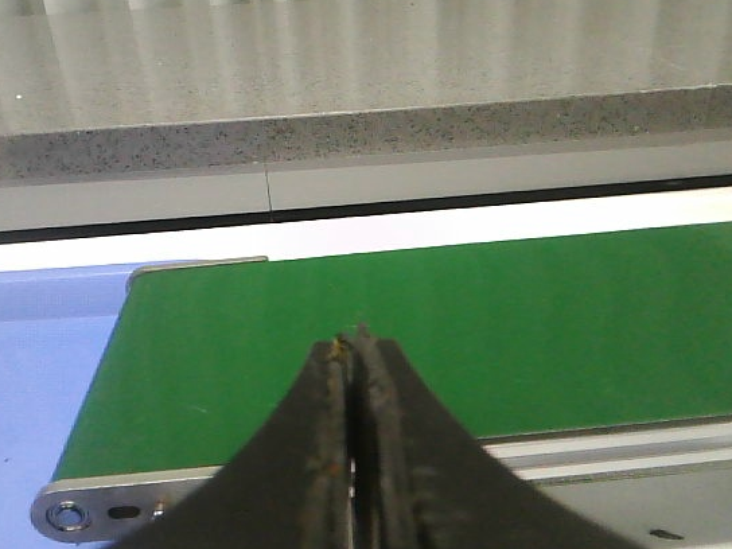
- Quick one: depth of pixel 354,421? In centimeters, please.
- about 10.9 cm
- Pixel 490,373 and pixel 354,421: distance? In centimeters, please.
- about 18.6 cm
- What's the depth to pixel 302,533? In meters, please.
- about 0.063 m
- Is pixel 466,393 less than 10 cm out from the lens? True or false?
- false
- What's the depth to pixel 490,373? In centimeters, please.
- about 28.6 cm
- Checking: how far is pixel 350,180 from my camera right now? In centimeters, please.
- about 55.8 cm
